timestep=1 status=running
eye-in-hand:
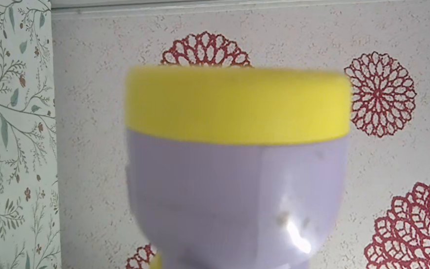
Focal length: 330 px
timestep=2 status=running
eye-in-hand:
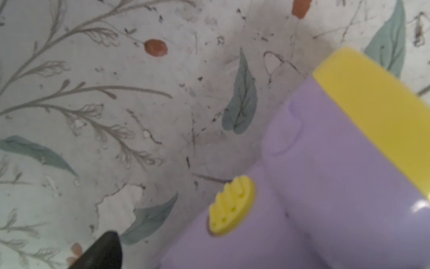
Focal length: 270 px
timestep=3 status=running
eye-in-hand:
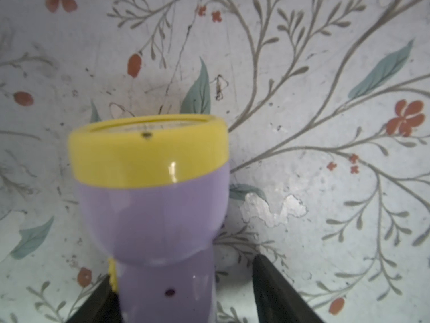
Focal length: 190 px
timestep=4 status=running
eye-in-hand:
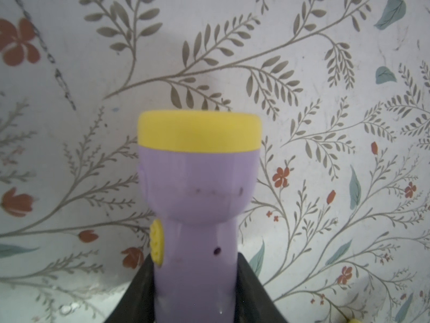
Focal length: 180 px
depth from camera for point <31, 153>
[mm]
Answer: 68
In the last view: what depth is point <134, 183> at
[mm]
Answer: 84
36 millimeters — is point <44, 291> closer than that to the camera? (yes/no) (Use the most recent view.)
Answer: no
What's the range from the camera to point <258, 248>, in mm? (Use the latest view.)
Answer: 116
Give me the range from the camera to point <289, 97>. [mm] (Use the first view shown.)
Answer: 60
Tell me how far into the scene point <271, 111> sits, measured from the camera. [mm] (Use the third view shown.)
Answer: 87
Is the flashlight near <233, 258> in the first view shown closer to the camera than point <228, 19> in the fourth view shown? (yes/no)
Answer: yes
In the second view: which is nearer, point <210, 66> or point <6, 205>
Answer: point <210, 66>
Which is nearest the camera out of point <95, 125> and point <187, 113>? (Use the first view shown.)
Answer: point <187, 113>
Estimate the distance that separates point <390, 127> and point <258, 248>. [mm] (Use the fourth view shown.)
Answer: 128
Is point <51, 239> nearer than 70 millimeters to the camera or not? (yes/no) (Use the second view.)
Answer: no
